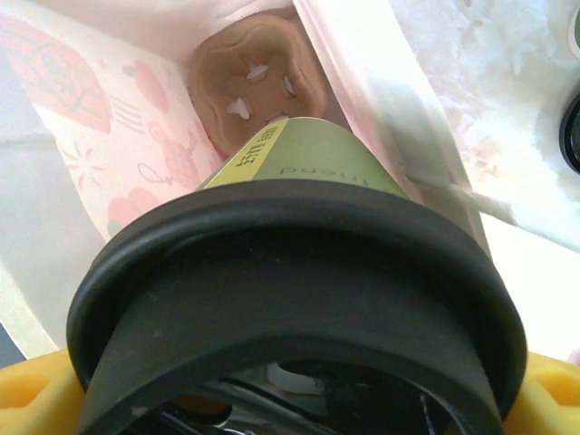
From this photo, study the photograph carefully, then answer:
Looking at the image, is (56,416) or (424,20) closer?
(56,416)

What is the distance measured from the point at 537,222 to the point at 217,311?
35.8 centimetres

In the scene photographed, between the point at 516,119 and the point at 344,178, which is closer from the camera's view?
the point at 344,178

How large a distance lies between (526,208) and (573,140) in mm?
66

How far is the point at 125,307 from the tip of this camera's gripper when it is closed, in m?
0.04

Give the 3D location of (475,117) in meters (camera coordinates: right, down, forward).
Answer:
(0.162, -0.091, 0.310)

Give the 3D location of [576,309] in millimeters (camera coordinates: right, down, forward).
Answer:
(269, 83, 331)

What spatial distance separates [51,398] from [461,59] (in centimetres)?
34.9

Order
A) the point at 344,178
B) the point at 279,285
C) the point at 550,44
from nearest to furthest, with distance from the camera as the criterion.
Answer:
the point at 279,285
the point at 344,178
the point at 550,44

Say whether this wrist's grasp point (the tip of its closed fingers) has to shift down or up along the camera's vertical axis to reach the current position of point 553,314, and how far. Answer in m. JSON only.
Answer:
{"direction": "down", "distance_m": 0.054}

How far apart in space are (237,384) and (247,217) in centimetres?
2.9

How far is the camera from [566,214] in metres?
0.32

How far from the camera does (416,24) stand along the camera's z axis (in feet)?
0.99

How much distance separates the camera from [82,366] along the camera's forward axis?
0.240 feet

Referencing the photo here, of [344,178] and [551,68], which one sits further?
[551,68]

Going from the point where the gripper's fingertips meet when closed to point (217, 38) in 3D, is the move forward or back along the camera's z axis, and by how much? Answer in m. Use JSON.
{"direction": "forward", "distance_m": 0.167}

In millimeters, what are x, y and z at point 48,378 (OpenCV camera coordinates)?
(-47, 31, 69)

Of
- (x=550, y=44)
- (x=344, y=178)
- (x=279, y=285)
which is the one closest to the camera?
(x=279, y=285)

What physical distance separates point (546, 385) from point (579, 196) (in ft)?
1.06

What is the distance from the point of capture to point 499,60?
0.977 ft

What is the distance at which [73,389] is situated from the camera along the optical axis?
0.07 meters

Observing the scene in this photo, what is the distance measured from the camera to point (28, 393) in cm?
6.5

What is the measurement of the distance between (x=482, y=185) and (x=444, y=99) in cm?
8.5

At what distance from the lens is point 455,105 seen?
1.017 ft

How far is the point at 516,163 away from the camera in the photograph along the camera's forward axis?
313 mm

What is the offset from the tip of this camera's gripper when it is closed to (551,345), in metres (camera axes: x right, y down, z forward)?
(0.252, 0.085, 0.248)

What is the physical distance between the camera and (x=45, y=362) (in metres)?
0.07
